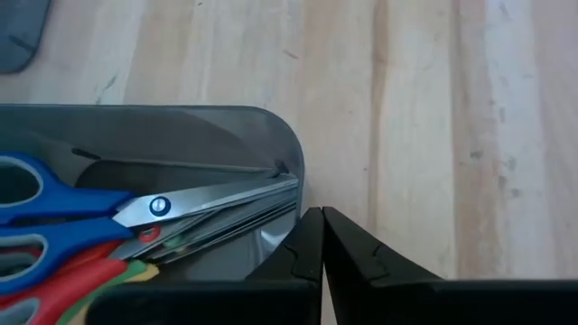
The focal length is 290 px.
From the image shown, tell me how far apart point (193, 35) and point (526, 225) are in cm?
25.2

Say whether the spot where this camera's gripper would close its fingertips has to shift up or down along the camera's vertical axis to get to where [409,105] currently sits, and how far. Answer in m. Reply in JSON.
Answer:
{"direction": "up", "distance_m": 0.057}

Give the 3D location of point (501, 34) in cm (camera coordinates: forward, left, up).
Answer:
(17.9, -13.0, 8.1)

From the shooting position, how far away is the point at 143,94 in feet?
0.73

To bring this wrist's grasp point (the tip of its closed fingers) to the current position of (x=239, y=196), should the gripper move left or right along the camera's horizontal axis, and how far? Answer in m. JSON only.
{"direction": "left", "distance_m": 0.039}

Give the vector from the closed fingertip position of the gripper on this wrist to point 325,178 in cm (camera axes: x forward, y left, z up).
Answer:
(7.4, -1.1, 1.1)

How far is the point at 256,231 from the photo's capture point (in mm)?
179

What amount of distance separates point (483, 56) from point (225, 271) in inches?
8.16

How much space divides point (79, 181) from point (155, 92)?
0.277ft

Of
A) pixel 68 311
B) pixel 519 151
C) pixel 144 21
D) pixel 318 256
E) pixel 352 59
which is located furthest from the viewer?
pixel 144 21

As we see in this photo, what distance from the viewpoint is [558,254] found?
0.495ft

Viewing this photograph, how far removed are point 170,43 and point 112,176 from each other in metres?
0.11

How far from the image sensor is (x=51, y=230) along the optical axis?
0.15 m

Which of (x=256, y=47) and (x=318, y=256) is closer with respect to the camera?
(x=318, y=256)

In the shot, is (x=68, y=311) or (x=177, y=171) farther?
(x=177, y=171)

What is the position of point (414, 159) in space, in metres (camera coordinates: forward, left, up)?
(0.175, -0.074, 0.004)

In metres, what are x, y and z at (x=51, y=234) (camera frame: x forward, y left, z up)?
(0.146, 0.121, -0.035)

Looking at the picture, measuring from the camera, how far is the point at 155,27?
0.23 meters

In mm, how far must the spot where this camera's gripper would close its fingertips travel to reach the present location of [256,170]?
87

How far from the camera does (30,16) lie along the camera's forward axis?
0.816 feet

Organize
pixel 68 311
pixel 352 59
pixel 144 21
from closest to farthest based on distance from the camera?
1. pixel 68 311
2. pixel 352 59
3. pixel 144 21

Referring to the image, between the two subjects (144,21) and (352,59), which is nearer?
(352,59)

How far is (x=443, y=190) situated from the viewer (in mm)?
168

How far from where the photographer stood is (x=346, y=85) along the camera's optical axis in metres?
0.19

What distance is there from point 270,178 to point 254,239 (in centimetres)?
3.9

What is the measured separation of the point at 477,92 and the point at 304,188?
0.12 meters

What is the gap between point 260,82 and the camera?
206mm
